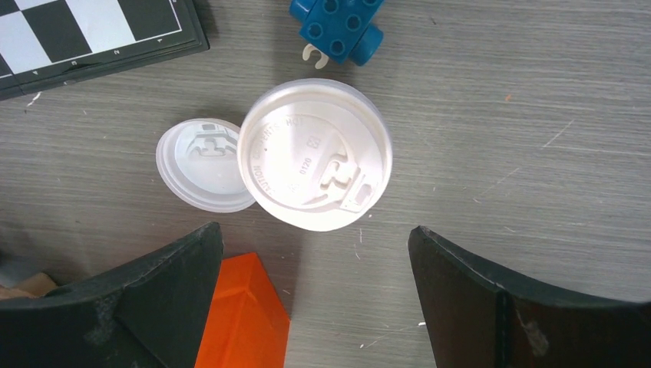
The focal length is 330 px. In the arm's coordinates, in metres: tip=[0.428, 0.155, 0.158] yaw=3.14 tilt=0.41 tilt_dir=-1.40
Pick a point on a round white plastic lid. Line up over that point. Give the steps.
Round white plastic lid: at (197, 145)
Going straight down, the gripper lands at: (321, 187)
Error right in the image: about -0.113 m
Error up in the image: about -0.010 m (as if seen from straight overhead; perspective puts the point's pixel above the landing spot)
Image right, in the arm's axes = (cos(yaw), sin(yaw)) = (cos(3.14), sin(3.14)) = (-1.000, 0.002)
Image up, in the arm's axes = (-sin(yaw), cos(yaw)) = (-0.002, -1.000)
Move = error right * image right + error up * image up = -0.113 * (-1.000, 0.002) + (-0.010) * (-0.002, -1.000) = (0.113, 0.010) m
Goal = tip + move = (0.428, 0.155) + (0.113, 0.010) = (0.541, 0.165) m
Distance to move = sqrt(0.113^2 + 0.010^2) = 0.113 m
Lined up before moving (within 0.02 m)? 0.113 >= 0.02, so no
